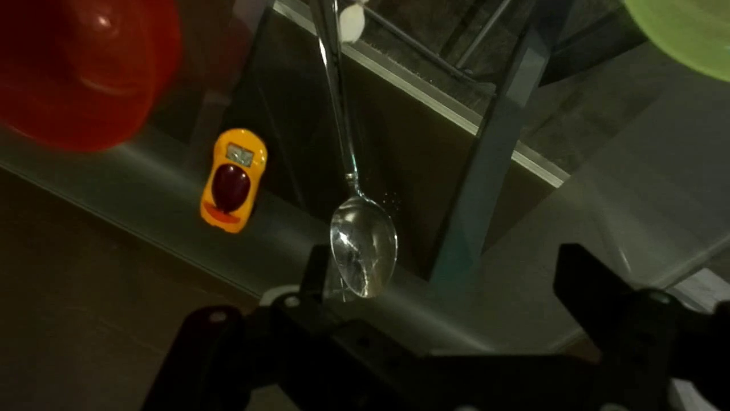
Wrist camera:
Input: open gripper how much for the yellow-orange toy car? Use cm.
Output: 2.9 cm
Input: Compute the norm of the vector from the polished silver metal spoon @ (348, 156) to the yellow-orange toy car @ (233, 179). Use cm.
Output: 7.0 cm
Input: If I'm looking through this camera, how far away is the glossy red round bowl? Use cm.
Output: 23.7 cm
